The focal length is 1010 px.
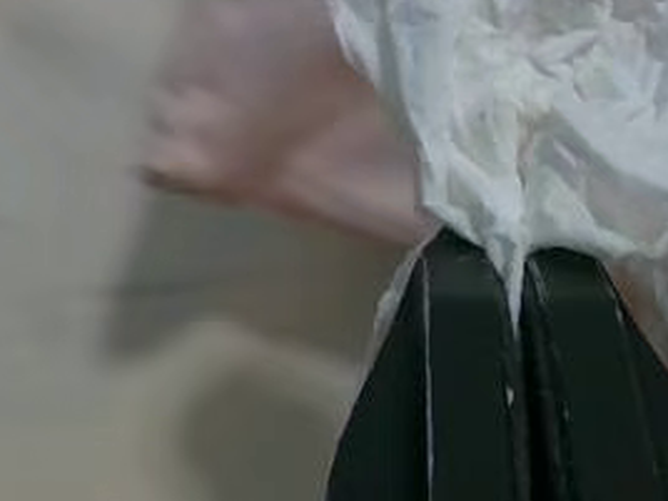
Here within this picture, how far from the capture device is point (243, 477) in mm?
229

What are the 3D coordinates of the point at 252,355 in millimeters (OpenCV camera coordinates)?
(-19, 24, 245)

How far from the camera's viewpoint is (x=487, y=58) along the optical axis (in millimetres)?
111

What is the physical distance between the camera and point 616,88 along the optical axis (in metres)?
0.109

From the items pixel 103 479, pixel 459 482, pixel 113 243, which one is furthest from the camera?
pixel 113 243

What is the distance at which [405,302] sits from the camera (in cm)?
9.3

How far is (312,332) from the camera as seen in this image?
0.810 ft

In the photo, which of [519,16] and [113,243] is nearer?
[519,16]

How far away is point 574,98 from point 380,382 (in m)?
0.044

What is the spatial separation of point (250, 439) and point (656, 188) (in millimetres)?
149

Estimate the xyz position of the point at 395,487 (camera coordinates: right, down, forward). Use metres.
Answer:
(0.004, 0.016, 0.073)

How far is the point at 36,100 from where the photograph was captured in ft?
1.017

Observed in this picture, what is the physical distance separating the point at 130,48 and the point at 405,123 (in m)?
0.229

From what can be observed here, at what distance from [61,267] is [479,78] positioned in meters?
0.180

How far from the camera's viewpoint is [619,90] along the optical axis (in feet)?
0.359

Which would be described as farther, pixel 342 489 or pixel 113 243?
pixel 113 243

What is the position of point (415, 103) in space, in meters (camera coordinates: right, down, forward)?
(0.009, -0.016, 0.106)

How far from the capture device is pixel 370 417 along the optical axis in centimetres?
7.8

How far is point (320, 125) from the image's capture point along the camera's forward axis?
183mm

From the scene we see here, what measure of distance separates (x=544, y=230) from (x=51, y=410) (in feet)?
0.560

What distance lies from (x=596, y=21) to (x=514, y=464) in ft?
0.196

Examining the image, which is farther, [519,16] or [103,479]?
[103,479]

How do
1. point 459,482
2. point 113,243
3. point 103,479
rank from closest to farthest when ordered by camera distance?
point 459,482 < point 103,479 < point 113,243
